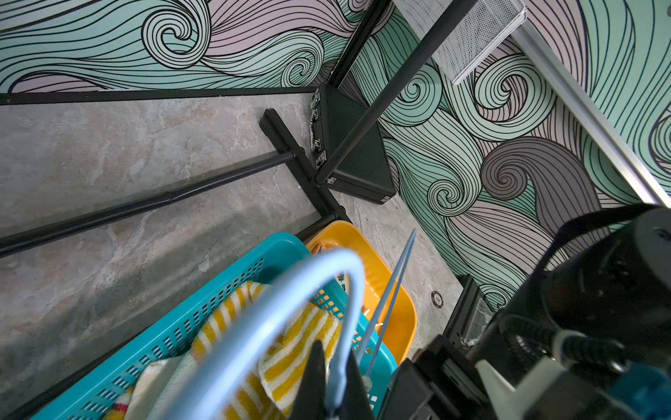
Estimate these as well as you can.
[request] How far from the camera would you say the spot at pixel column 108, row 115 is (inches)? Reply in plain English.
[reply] The spot at pixel column 108, row 115 sits about 15.1 inches away.
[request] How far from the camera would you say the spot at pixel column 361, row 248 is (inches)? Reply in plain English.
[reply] The spot at pixel column 361, row 248 sits about 19.2 inches away.
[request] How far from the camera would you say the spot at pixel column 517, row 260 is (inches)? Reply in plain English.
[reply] The spot at pixel column 517, row 260 sits about 25.5 inches away.
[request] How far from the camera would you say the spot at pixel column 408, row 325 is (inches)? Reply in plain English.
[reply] The spot at pixel column 408, row 325 sits about 17.8 inches away.
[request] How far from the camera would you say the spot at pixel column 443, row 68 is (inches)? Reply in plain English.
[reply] The spot at pixel column 443, row 68 sits about 20.6 inches away.
